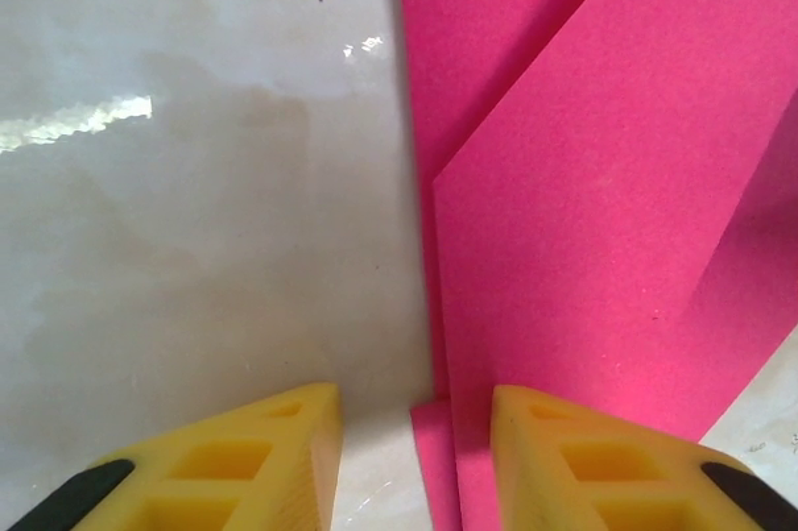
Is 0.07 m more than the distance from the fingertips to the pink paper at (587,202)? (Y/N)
Y
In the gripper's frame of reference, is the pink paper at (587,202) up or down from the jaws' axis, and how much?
0.033 m up
